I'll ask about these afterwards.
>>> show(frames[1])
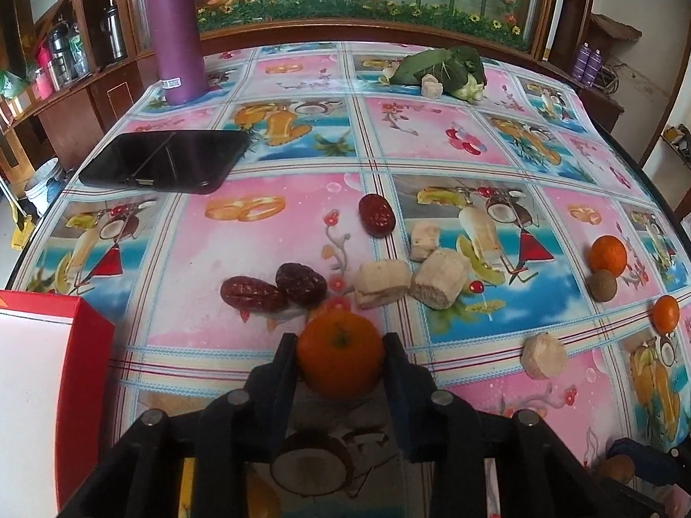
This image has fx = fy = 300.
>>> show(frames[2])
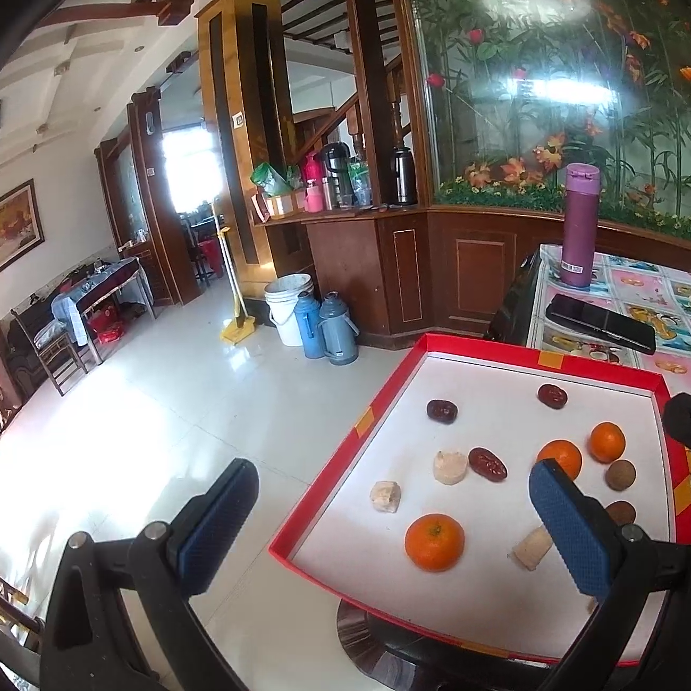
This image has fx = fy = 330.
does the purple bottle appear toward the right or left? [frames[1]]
left
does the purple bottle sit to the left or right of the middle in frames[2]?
right
